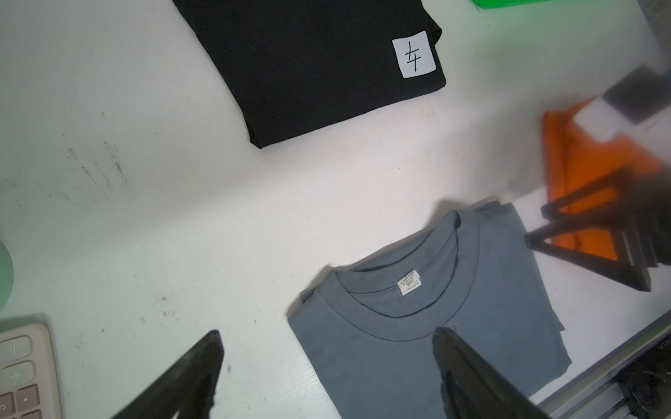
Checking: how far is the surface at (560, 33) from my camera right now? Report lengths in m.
0.360m
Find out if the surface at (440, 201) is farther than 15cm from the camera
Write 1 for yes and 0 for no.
1
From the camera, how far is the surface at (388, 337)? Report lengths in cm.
26.5cm
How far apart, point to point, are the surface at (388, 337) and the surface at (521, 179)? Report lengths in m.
0.273m
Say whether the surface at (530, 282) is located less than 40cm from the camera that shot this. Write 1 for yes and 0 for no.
1
